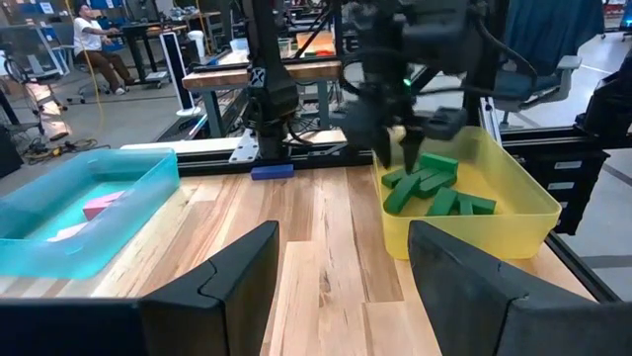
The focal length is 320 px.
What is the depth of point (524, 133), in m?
0.609
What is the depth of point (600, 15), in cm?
194.4
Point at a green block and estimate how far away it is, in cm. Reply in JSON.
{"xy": [400, 196], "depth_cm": 45.7}
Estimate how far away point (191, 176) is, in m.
0.611
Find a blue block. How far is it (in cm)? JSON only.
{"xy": [273, 172], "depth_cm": 57.2}
